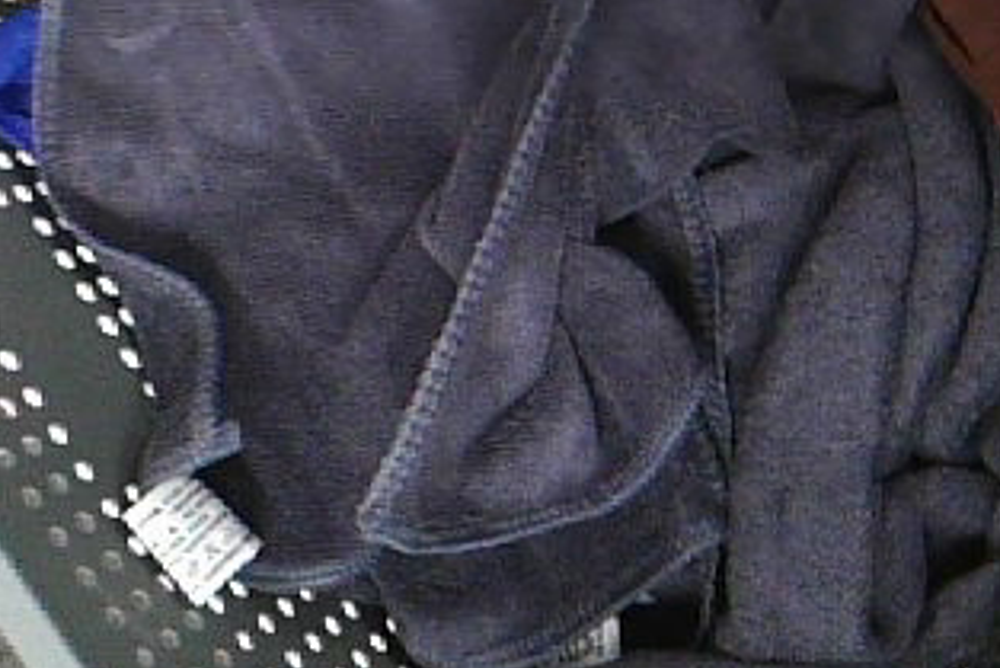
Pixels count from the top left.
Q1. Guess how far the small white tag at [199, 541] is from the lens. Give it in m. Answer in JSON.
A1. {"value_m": 0.341}

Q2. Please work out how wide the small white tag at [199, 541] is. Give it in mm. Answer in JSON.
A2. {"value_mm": 26}

